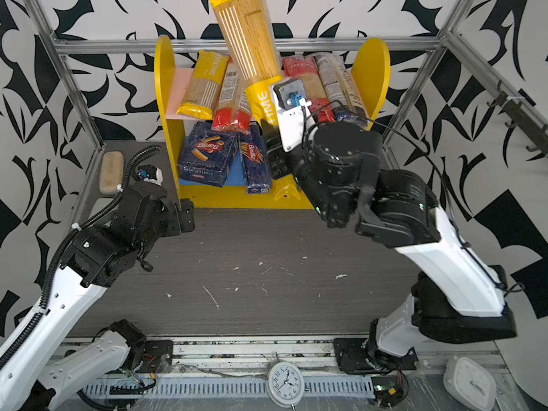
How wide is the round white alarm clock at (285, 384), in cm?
8.1
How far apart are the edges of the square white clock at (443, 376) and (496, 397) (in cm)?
10.9
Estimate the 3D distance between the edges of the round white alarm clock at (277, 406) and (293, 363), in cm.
8.9
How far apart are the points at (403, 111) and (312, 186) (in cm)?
96.8
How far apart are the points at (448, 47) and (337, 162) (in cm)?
87.6
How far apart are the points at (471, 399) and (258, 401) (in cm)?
46.2
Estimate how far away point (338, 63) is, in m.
0.825
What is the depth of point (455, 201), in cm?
90.2
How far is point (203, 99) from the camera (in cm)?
71.4
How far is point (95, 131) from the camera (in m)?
1.213
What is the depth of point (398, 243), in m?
0.332
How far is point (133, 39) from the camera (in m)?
0.953
